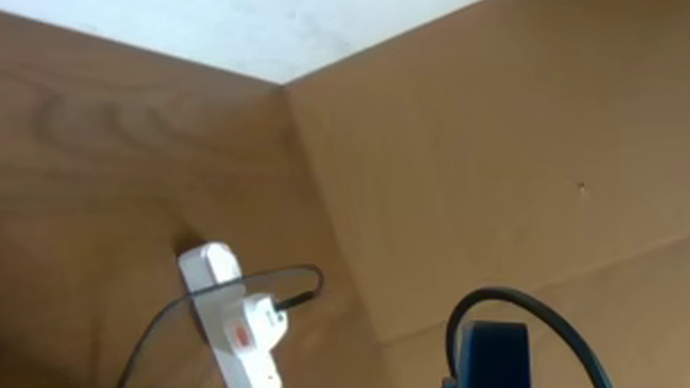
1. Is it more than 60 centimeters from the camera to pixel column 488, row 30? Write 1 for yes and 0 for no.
1
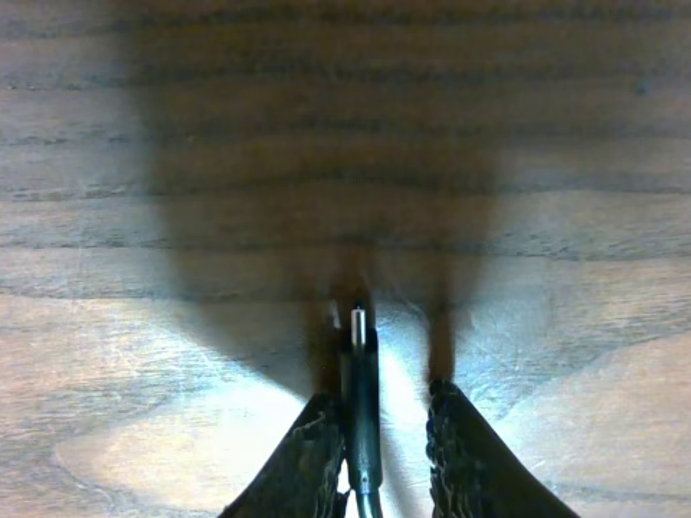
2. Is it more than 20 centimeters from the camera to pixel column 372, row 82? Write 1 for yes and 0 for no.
0
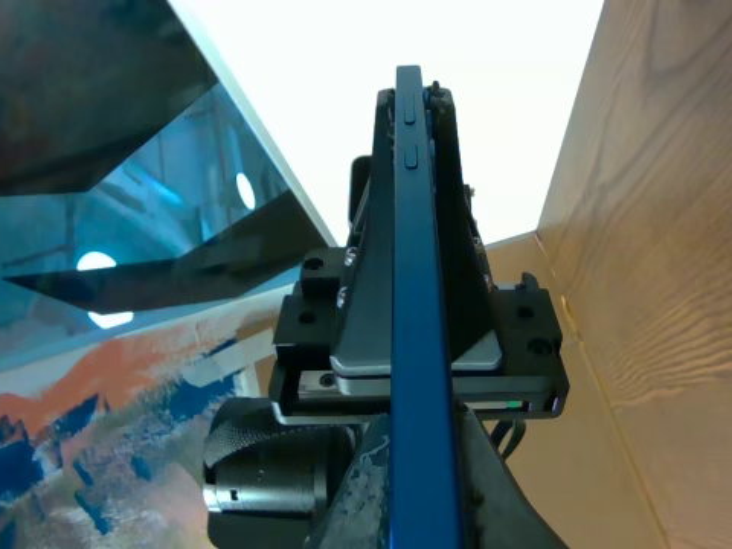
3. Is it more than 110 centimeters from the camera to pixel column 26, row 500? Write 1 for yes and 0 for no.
0
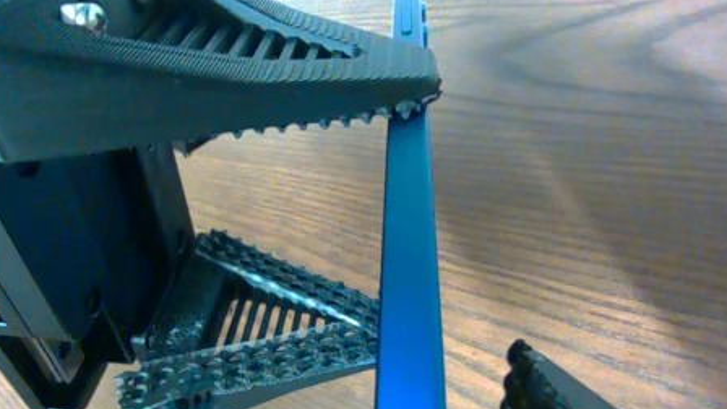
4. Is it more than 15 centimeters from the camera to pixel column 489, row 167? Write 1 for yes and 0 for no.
1
